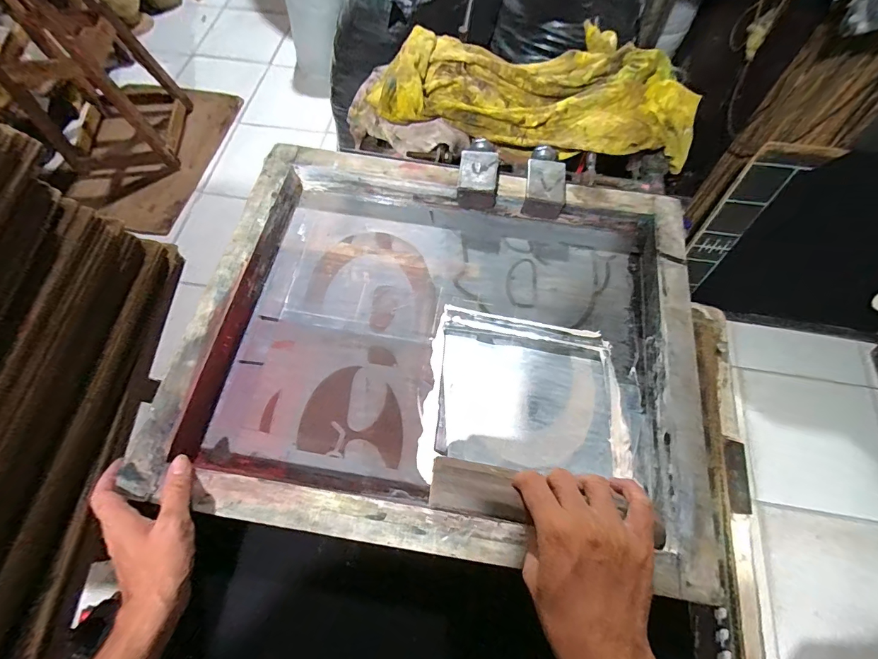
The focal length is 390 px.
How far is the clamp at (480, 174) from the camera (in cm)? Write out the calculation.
Edges: (481, 138), (475, 209)
True size ≈ 10.3 cm
Apparent size = √((481 - 475)² + (209 - 138)²) = 71 px
Distance = focal length · true size / apparent size = 390 · 10.3 / 71 = 56.6 cm
